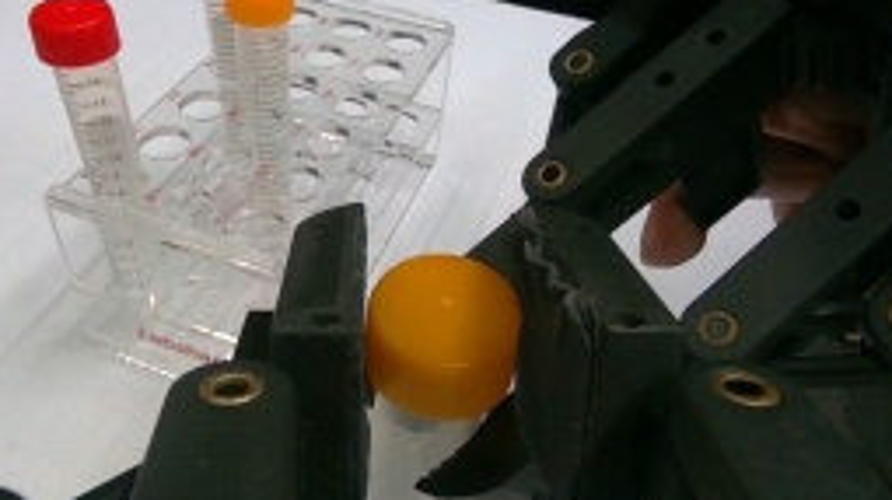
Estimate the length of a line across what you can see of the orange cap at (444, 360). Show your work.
Physical size ≈ 2.1 cm
Endpoints: (444, 253), (444, 421)
Size in pixels = 421 − 253 = 168 px
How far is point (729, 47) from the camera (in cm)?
12.3
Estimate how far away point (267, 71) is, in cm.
23.7
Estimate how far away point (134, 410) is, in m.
0.256
